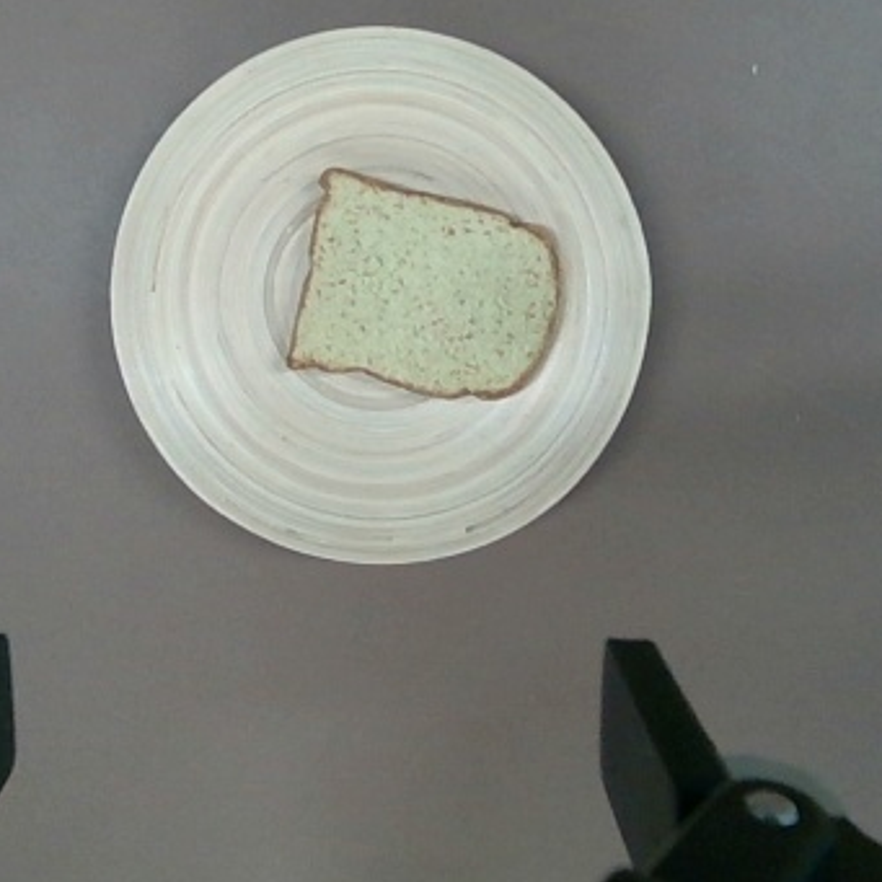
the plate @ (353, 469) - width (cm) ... 30.4
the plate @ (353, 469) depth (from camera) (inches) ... 23.1
